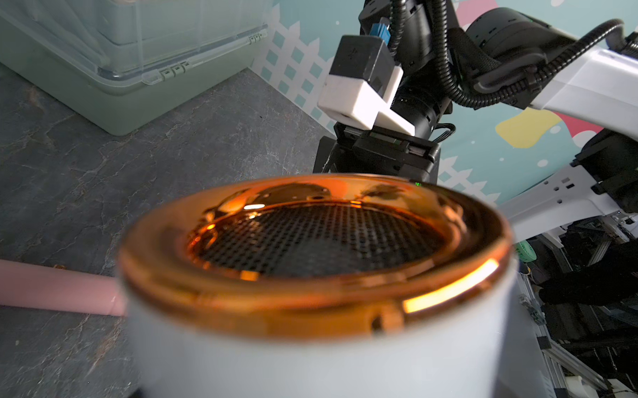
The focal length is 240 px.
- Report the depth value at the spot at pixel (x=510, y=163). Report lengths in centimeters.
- 64.0 cm
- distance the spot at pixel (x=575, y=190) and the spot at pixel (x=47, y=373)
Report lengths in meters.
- 0.633 m
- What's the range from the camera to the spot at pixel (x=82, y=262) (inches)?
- 10.8 in
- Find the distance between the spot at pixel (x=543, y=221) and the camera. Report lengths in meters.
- 0.348 m
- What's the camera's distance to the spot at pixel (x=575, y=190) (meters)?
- 0.321 m
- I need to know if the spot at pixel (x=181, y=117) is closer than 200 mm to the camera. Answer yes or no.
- No
